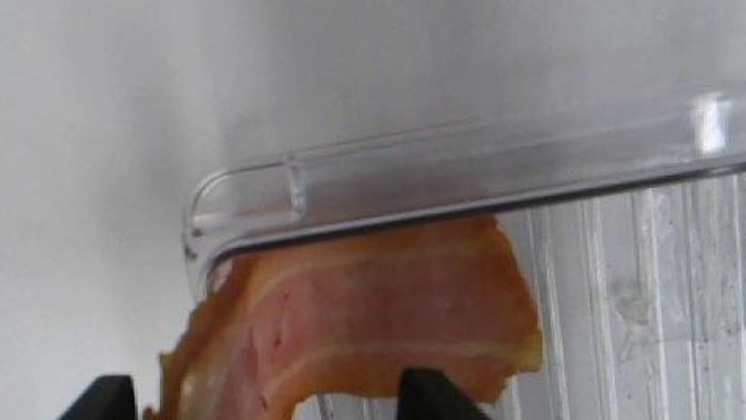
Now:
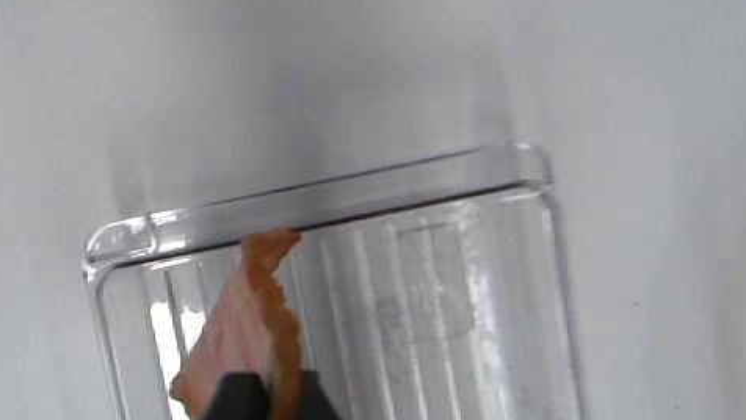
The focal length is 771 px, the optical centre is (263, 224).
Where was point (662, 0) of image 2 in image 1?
out of view
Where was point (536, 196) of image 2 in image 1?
out of view
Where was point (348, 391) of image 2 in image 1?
[559, 407]
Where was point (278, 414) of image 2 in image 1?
on the gripper
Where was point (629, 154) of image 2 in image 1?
out of view
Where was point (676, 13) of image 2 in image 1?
out of view
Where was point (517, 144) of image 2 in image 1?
out of view
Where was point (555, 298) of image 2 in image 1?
out of view
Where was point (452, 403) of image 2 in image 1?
out of view
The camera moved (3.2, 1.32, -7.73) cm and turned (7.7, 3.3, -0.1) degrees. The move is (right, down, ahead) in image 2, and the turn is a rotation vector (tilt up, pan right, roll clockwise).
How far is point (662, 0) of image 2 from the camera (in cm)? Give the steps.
In image 1: out of view, so can't triangulate
Depth by eye ≈ 25.1 cm
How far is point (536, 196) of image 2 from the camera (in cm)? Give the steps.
In image 1: out of view, so can't triangulate
Depth by eye ≈ 25.8 cm
